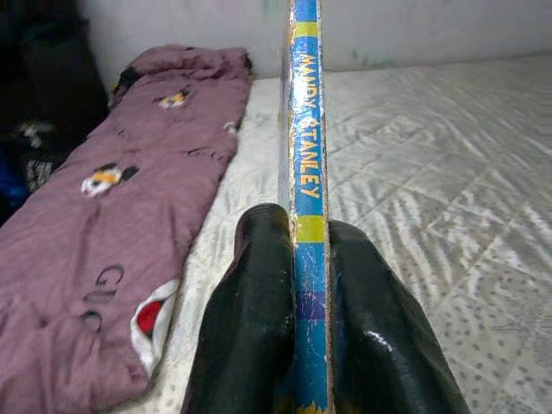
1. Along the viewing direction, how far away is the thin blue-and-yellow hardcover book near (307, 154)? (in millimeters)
89 mm
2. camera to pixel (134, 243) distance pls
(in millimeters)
585 mm
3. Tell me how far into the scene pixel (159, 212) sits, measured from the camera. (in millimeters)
646 mm
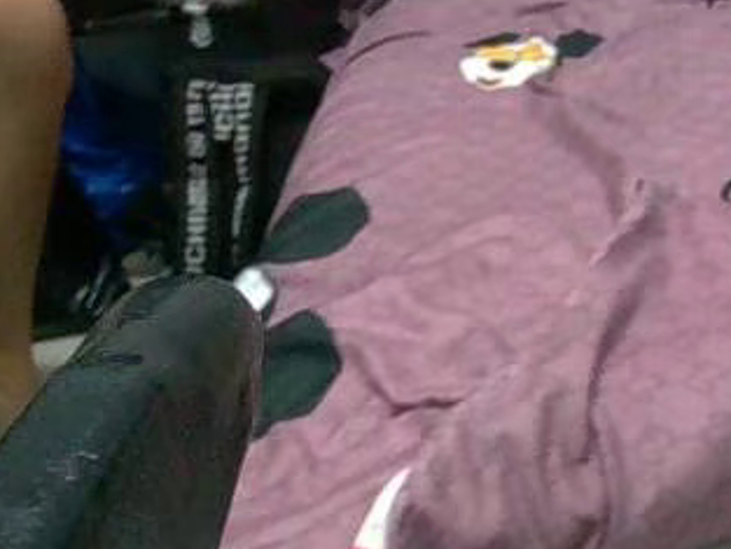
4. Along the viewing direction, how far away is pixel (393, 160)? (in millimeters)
661 mm
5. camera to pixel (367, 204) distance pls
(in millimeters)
610 mm
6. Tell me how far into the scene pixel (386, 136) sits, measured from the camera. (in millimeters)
698 mm
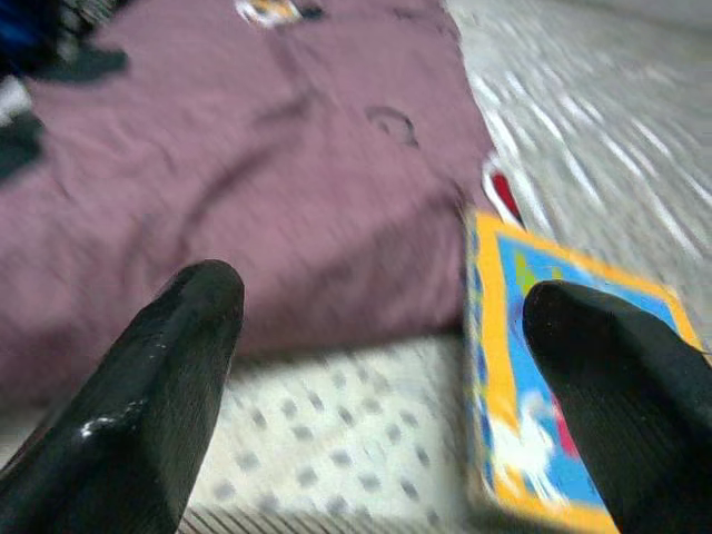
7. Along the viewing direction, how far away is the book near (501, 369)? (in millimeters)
221 mm
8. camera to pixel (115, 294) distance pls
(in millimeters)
174 mm
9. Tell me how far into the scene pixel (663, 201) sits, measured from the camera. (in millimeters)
460 mm
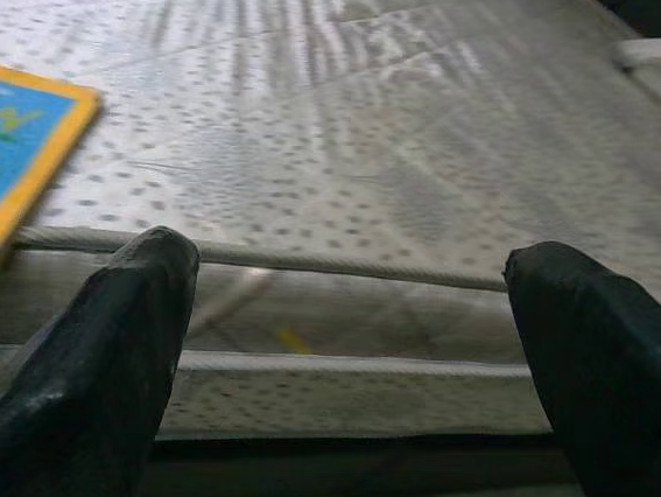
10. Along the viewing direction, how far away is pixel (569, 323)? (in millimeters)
79 mm
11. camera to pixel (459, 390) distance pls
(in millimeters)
391 mm
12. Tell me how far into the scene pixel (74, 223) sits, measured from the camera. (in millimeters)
260 mm
